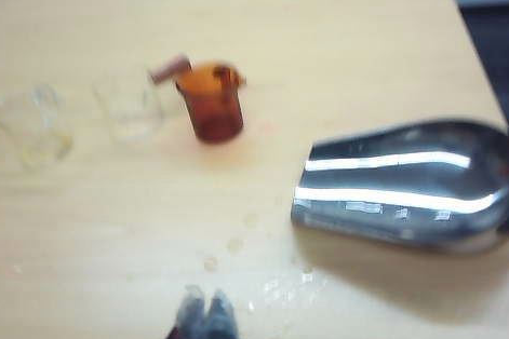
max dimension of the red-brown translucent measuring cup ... 3 inches
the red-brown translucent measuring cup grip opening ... 2 inches
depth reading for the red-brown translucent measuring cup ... 19 inches
